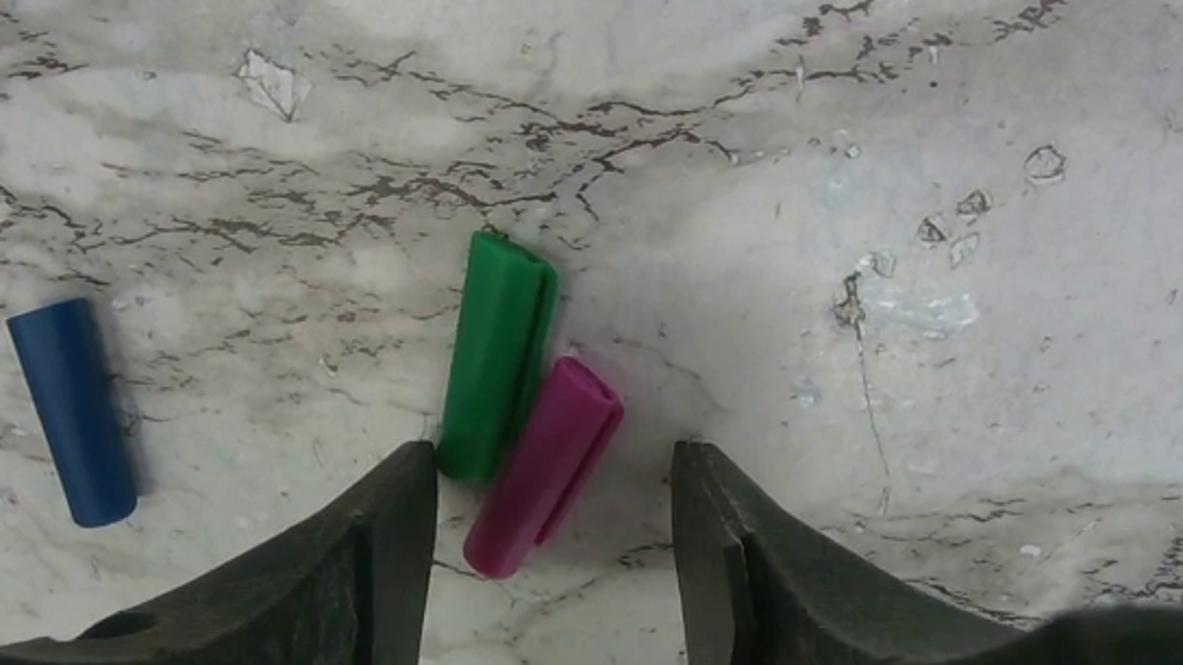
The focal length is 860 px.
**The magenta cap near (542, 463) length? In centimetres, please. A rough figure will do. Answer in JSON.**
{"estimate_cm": 4}

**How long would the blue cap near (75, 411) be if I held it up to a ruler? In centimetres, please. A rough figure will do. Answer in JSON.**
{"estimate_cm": 4}

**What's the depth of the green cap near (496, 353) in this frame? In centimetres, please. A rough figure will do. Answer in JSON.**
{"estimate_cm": 14}

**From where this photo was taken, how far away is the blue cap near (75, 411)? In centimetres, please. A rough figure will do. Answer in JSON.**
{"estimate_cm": 15}

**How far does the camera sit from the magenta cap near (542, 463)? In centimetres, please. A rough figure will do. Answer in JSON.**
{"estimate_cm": 14}

